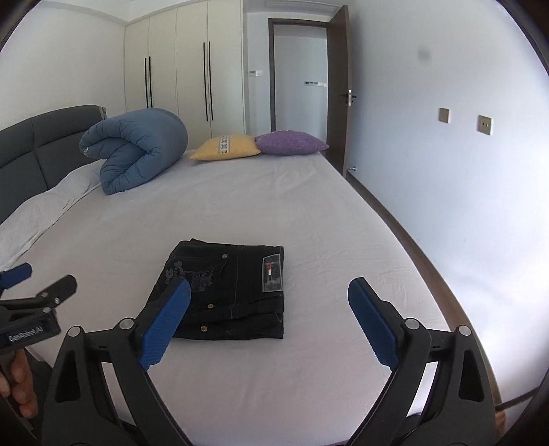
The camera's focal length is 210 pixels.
### Need to know if the point at (x=149, y=315) is further from the camera than the point at (x=113, y=288). Reply YES or NO.
NO

### Need to know if the point at (x=359, y=218) is further from the camera than the point at (x=213, y=57). Reply YES or NO.
NO

### Need to know if the point at (x=439, y=286) is further from the camera than the point at (x=313, y=199). Reply YES or NO.
YES

### Work out how far the point at (x=399, y=213) is from the camera's viewpoint.
144.5 cm

### Find the real distance, not the image one, between the point at (x=113, y=288) and the point at (x=313, y=199).
67.2 cm

### Can you measure the point at (x=439, y=286) to the point at (x=149, y=315)?
151.2 cm

### how far apart the point at (x=359, y=218) and the point at (x=213, y=57)
235.6 cm

